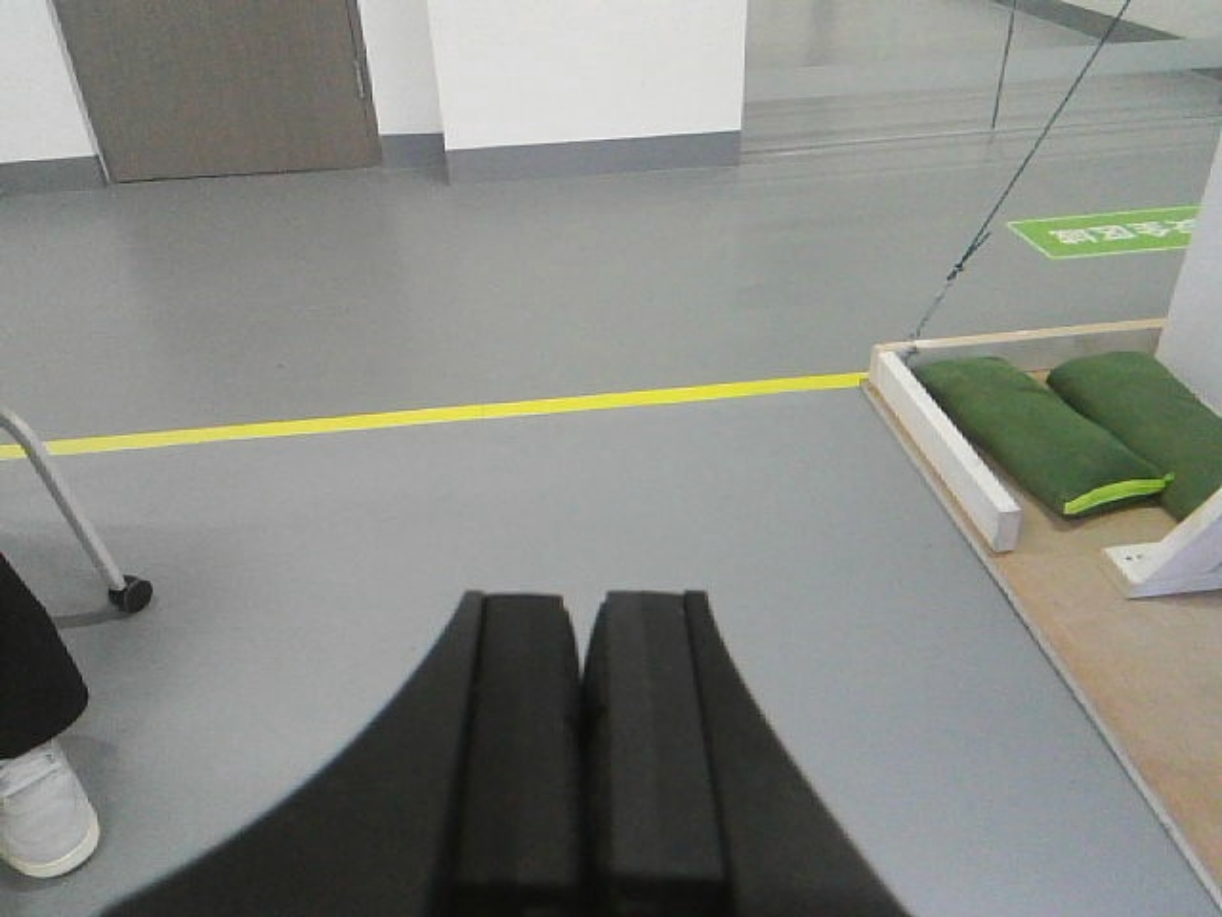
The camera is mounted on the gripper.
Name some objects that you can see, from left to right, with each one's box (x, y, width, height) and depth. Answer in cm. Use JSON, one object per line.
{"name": "white sneaker", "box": [0, 741, 99, 138], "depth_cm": 106.1}
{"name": "brown door", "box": [53, 0, 327, 181], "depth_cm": 306.2}
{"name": "wooden platform", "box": [867, 386, 355, 520], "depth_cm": 121.3}
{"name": "green sandbag", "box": [915, 357, 252, 161], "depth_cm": 145.8}
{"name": "green floor sign", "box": [1008, 206, 191, 54], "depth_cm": 249.4}
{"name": "green sandbag", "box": [1048, 352, 174, 168], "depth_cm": 162.0}

